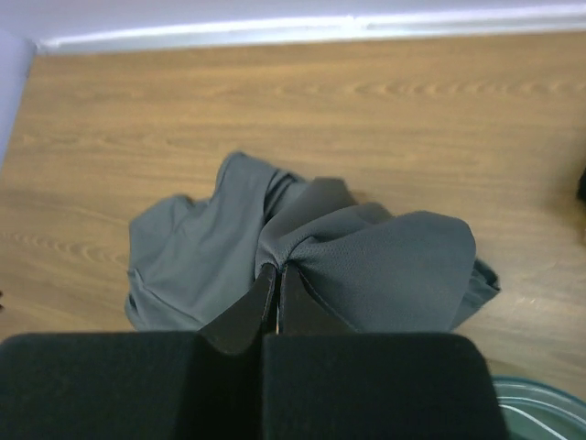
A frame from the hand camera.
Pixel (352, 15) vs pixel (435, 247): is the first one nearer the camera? no
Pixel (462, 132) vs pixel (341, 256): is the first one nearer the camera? no
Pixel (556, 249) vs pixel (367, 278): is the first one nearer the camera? no
